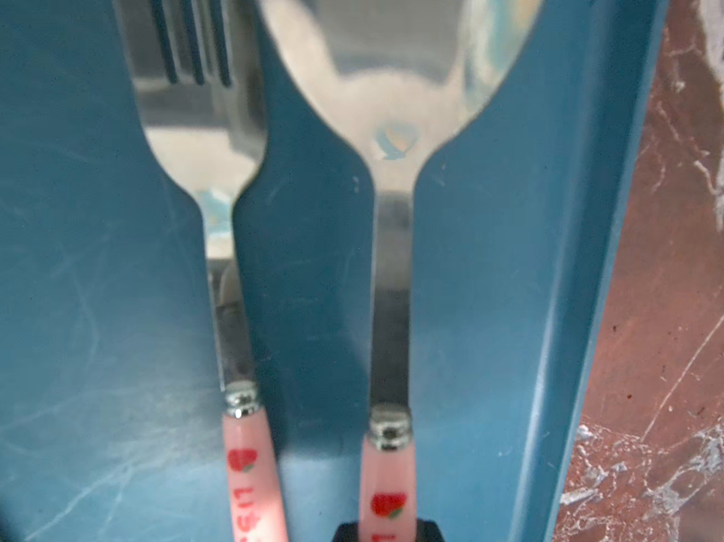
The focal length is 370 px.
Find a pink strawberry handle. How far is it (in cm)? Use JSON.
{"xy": [258, 519], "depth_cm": 10.0}
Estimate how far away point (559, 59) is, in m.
0.092
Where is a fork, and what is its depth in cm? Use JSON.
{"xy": [188, 39], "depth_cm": 7.0}
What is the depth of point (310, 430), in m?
0.109
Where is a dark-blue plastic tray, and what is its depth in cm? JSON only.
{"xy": [33, 292], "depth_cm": 7.9}
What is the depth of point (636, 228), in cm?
12.2
